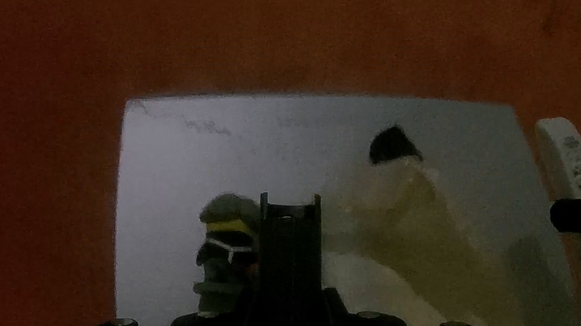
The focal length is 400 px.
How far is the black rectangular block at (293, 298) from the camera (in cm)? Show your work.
True size ≈ 2.2 cm
Opposite edges: (257, 298), (321, 299)
Apparent size = √((321 - 257)² + (299 - 298)²) = 64 px
Depth = focal length × true size / apparent size = 400 × 2.2 / 64 = 13.8 cm
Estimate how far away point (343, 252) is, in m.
0.237
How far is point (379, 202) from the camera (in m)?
0.212
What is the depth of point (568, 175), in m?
0.188
